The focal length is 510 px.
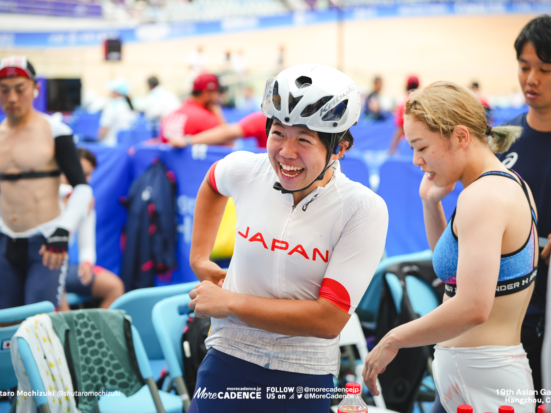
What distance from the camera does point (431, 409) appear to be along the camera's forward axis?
72.1 inches

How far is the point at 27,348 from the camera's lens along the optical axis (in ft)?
6.89

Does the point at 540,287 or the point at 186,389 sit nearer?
the point at 540,287

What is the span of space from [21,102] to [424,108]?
2.57 meters

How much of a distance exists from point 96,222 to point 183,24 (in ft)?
71.6

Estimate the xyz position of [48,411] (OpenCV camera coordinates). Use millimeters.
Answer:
(-913, 827, 2068)

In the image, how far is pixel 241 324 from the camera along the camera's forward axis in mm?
1600

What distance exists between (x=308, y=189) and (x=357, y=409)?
2.20 feet

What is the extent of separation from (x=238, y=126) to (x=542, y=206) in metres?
2.73

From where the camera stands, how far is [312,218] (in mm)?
1530

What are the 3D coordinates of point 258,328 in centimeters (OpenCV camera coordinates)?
(-5, 35, 149)

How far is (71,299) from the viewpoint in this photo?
3977 mm

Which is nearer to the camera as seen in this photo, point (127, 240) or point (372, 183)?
point (127, 240)

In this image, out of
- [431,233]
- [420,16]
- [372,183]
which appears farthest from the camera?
[420,16]

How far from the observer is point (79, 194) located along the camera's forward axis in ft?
10.7

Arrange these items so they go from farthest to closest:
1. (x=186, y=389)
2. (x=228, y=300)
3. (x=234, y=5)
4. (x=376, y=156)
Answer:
(x=234, y=5) > (x=376, y=156) > (x=186, y=389) > (x=228, y=300)

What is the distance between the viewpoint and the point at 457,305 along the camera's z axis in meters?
1.48

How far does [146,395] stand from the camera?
9.34ft

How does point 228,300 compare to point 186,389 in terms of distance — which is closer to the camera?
point 228,300

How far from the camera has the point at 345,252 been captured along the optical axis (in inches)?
58.1

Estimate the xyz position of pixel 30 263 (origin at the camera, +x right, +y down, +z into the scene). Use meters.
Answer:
(-1.52, 0.35, 3.17)

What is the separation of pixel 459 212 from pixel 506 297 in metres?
0.32

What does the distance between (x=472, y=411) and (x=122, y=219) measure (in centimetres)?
430
